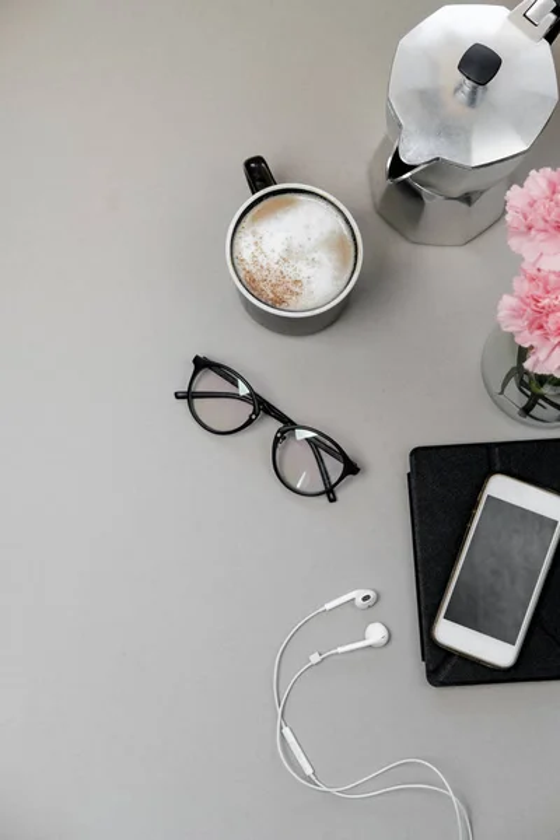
I'd like the distance from the camera to the black eyeglass frame located at (x=276, y=416). In cm, please. 92.7
How far back from the lens is the eyeglasses located at (x=290, y=441) (cm)? 93.2
Does the eyeglass lens located at (x=307, y=461) surpass 10 centimetres in width? Nope
Longest visible extent of the black eyeglass frame located at (x=276, y=416) (cm)? 12.9
Along its longest axis, how long is the earbud located at (x=370, y=639) (cm)? 3.7
Roughly how long would you say the eyeglasses located at (x=290, y=441) is (cm)? 12.8
From the camera, how far is the earbud located at (x=370, y=639) (cm)? 90.5
What's the 3D distance the earbud located at (x=370, y=639) to the eyeglass lens located at (x=307, y=461) (cm)? 12.9
